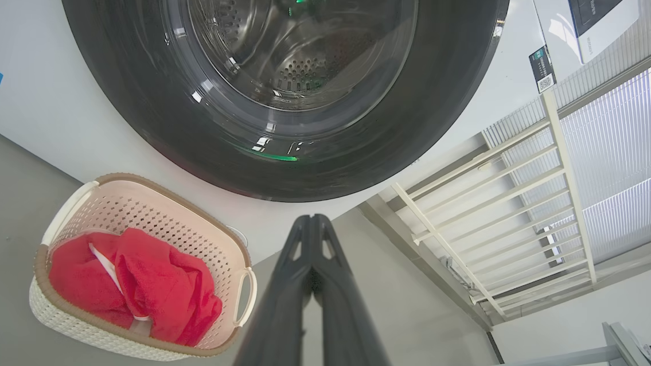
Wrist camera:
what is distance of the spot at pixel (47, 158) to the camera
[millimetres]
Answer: approximately 411 millimeters
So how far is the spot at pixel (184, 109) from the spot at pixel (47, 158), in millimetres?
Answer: approximately 273 millimeters
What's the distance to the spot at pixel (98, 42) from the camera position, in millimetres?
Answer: approximately 289 millimeters
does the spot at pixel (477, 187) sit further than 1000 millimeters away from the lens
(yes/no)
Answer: yes
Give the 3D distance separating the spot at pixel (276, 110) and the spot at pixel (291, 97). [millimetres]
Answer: approximately 30 millimeters
